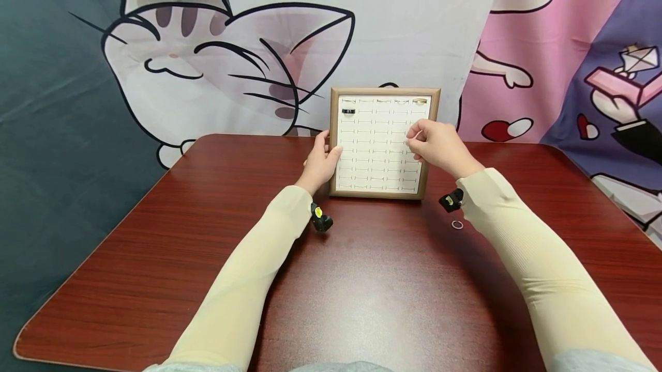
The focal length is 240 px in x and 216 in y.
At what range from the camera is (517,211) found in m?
0.301

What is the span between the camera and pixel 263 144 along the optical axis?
688 millimetres

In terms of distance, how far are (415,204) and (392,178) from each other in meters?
0.085

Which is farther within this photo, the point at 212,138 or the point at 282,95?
the point at 212,138

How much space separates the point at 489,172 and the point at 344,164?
0.827ft

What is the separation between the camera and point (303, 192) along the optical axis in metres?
0.399

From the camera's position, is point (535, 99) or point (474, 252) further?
point (535, 99)

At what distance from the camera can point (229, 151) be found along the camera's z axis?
26.07 inches

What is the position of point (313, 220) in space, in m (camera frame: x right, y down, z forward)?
(-0.032, 0.065, 0.413)

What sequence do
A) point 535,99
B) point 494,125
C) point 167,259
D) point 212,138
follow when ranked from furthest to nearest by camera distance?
point 212,138 > point 494,125 > point 535,99 > point 167,259

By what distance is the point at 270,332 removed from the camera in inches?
13.38

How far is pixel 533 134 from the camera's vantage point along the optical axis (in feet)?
2.079

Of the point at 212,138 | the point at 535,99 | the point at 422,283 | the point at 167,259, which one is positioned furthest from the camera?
the point at 212,138

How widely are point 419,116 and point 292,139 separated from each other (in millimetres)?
387

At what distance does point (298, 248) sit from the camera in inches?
17.14

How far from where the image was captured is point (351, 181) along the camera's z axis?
0.498 metres

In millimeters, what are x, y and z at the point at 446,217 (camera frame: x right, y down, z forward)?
(227, 69, 482)

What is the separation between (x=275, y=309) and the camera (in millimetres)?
361

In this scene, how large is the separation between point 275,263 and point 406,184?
0.993 ft

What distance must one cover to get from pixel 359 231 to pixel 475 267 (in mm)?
204

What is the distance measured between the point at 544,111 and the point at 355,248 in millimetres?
590

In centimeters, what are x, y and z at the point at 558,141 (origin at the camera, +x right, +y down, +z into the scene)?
(58.7, -12.9, 62.6)

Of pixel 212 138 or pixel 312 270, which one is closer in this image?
pixel 312 270
